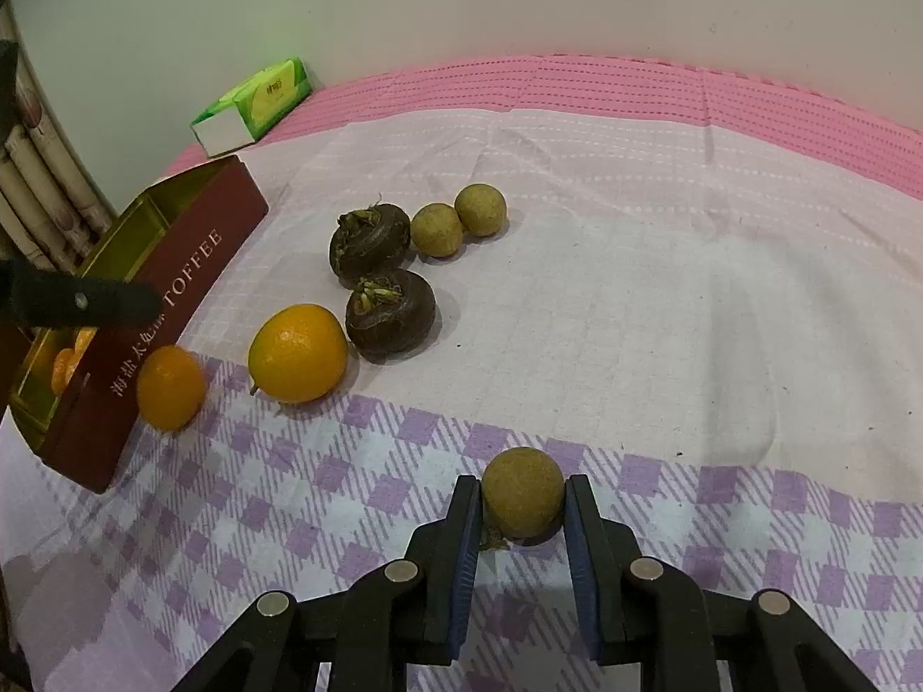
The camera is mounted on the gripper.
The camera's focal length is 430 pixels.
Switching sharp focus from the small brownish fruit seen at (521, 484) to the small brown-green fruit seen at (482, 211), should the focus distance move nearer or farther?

Farther

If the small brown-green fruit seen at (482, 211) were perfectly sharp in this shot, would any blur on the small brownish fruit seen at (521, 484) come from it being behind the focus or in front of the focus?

In front of the focus

